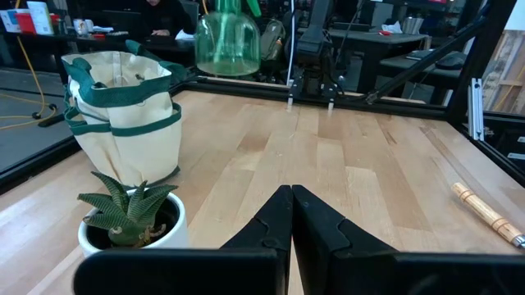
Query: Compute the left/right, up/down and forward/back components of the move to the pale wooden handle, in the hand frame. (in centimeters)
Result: 28.4 centimetres to the right, 14.3 centimetres down and 19.3 centimetres forward in the gripper frame.
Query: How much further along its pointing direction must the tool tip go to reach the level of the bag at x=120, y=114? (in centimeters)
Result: 15.8 centimetres along the approach axis.
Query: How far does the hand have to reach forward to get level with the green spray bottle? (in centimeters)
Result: Around 24.4 centimetres forward.
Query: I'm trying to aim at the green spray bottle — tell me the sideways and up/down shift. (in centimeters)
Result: 5.6 centimetres to the left and 7.6 centimetres up should do it.
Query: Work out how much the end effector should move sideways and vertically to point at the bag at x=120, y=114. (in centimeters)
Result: Just 15.2 centimetres to the left and 0.0 centimetres up.
